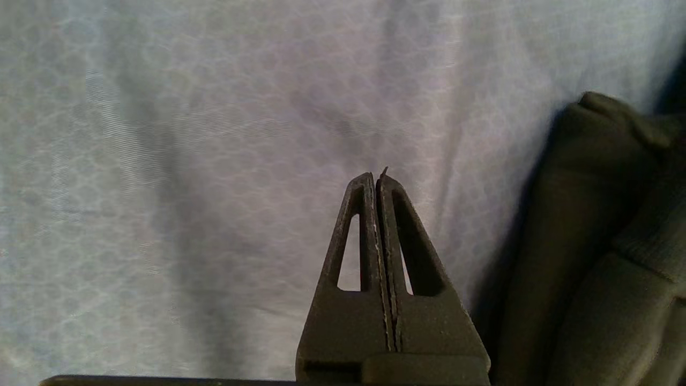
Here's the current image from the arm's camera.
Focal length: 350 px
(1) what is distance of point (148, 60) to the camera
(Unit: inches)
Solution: 4.2 in
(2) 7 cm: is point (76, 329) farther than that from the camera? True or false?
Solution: True
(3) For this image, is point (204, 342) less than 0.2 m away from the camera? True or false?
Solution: True
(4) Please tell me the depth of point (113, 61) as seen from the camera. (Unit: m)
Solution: 0.104 m
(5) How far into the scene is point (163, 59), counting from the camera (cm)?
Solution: 10.8 cm
